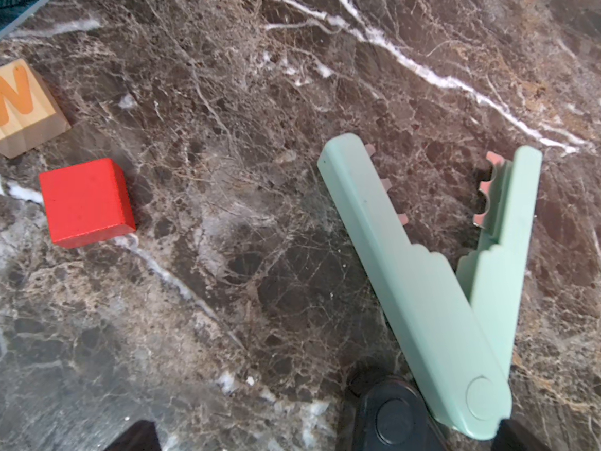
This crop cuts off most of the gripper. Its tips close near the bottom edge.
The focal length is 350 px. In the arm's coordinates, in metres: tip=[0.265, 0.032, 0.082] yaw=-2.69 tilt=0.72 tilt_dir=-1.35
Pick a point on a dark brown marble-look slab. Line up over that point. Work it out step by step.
Dark brown marble-look slab: at (212, 290)
Spot straight below the gripper: (293, 392)
Offset right in the picture: about -0.040 m
Offset up in the picture: about 0.044 m
Picture right, in the arm's axes = (cos(yaw), sin(yaw)) = (cos(-2.69), sin(-2.69)) = (-0.900, -0.436)
Picture up, in the arm's axes = (-sin(yaw), cos(yaw)) = (0.436, -0.900)
Move = offset right * picture right + offset up * picture up = -0.040 * (-0.900, -0.436) + 0.044 * (0.436, -0.900) = (0.055, -0.022) m
New position = tip + move = (0.265, 0.032) + (0.055, -0.022) = (0.320, 0.010) m
Distance to move = sqrt(0.055^2 + (-0.022)^2) = 0.059 m
Lined up to begin with (within 0.02 m)? 0.059 >= 0.02, so no
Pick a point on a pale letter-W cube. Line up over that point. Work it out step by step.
Pale letter-W cube: at (12, 105)
Spot straight below the gripper: (293, 392)
Offset right in the picture: about -0.128 m
Offset up in the picture: about 0.117 m
Picture right, in the arm's axes = (cos(yaw), sin(yaw)) = (cos(-2.69), sin(-2.69)) = (-0.900, -0.436)
Picture up, in the arm's axes = (-sin(yaw), cos(yaw)) = (0.436, -0.900)
Move = offset right * picture right + offset up * picture up = -0.128 * (-0.900, -0.436) + 0.117 * (0.436, -0.900) = (0.166, -0.049) m
New position = tip + move = (0.265, 0.032) + (0.166, -0.049) = (0.431, -0.017) m
Distance to move = sqrt(0.166^2 + (-0.049)^2) = 0.173 m
Lined up to begin with (within 0.02 m)? 0.173 >= 0.02, so no
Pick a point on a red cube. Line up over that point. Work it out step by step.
Red cube: at (86, 201)
Spot straight below the gripper: (293, 392)
Offset right in the picture: about -0.093 m
Offset up in the picture: about 0.077 m
Picture right, in the arm's axes = (cos(yaw), sin(yaw)) = (cos(-2.69), sin(-2.69)) = (-0.900, -0.436)
Picture up, in the arm's axes = (-sin(yaw), cos(yaw)) = (0.436, -0.900)
Move = offset right * picture right + offset up * picture up = -0.093 * (-0.900, -0.436) + 0.077 * (0.436, -0.900) = (0.117, -0.029) m
New position = tip + move = (0.265, 0.032) + (0.117, -0.029) = (0.382, 0.003) m
Distance to move = sqrt(0.117^2 + (-0.029)^2) = 0.121 m
Lined up to begin with (within 0.02 m)? 0.121 >= 0.02, so no
